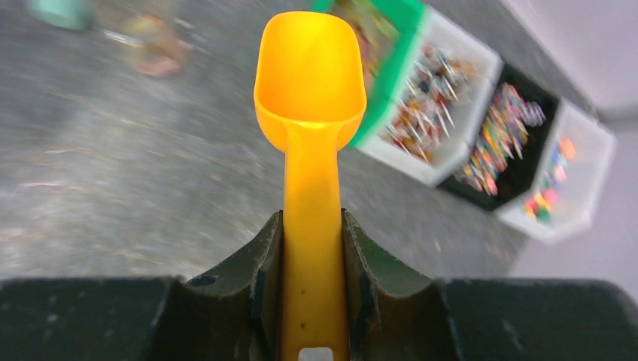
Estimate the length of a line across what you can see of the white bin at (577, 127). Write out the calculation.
Physical span ≈ 19.0 cm
Opposite edges: (533, 237), (599, 123)
Apparent span = √((599 − 533)² + (237 − 123)²) = 132 px
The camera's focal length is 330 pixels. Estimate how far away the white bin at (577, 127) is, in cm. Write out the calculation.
Depth = focal length × physical span ÷ apparent span = 330 × 19.0 ÷ 132 = 47.5 cm
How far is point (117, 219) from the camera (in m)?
0.361
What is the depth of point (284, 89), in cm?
16.5
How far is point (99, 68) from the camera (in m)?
0.351
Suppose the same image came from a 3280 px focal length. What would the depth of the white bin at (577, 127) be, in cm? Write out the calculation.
Depth = focal length × physical span ÷ apparent span = 3280 × 19.0 ÷ 132 = 472.1 cm
